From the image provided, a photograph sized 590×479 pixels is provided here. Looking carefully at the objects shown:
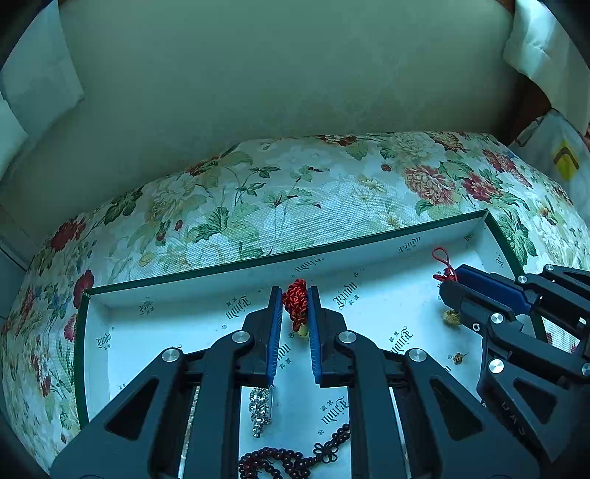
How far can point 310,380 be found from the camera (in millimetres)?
115

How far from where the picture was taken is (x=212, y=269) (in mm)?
125

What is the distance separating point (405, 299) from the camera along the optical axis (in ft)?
0.45

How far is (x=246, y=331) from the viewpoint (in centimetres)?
8.1

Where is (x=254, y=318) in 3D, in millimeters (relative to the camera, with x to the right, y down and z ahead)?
(-17, 35, 93)

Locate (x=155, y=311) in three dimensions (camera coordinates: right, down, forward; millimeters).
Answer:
(-105, 56, 142)

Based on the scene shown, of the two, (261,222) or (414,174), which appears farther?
(414,174)

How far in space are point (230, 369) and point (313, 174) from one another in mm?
190

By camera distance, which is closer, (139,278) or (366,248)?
(366,248)

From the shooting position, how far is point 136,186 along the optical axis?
29.6cm

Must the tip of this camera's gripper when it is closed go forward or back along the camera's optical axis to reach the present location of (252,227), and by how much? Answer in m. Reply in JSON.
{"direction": "forward", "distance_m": 0.052}

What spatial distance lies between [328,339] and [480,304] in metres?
0.09

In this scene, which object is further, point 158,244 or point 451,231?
point 158,244

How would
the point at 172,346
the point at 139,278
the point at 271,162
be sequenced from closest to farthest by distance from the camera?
the point at 172,346, the point at 139,278, the point at 271,162

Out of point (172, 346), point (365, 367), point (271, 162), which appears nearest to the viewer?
point (365, 367)

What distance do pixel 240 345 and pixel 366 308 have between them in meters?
0.09

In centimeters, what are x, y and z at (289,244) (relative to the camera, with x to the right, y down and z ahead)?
(-0.4, 0.5, 17.5)

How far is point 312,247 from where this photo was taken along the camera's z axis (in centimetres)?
12.9

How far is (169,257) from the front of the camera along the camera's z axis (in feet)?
0.58

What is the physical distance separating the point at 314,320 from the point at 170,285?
0.306 ft

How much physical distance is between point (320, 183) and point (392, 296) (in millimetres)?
120

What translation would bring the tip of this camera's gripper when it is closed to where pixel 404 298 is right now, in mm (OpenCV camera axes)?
(75, 6, 7)

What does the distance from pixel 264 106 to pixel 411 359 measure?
328 mm

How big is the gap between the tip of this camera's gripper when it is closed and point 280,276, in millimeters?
16

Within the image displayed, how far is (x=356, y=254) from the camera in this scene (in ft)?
0.45

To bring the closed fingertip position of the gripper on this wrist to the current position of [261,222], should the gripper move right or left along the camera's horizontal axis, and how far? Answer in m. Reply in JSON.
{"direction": "left", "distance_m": 0.027}

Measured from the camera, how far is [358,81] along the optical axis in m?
0.28
